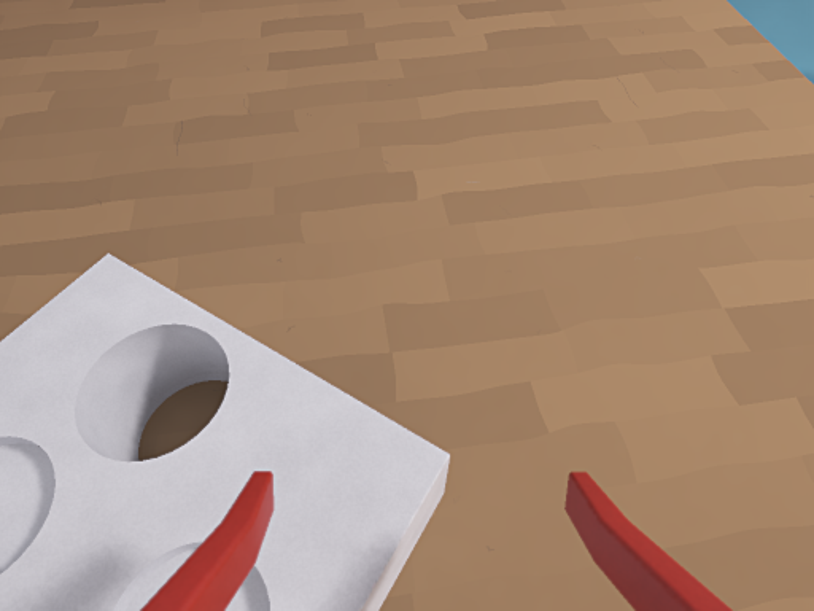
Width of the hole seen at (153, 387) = 2.0 inches
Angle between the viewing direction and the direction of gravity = 34 deg
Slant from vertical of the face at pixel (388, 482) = 90 deg
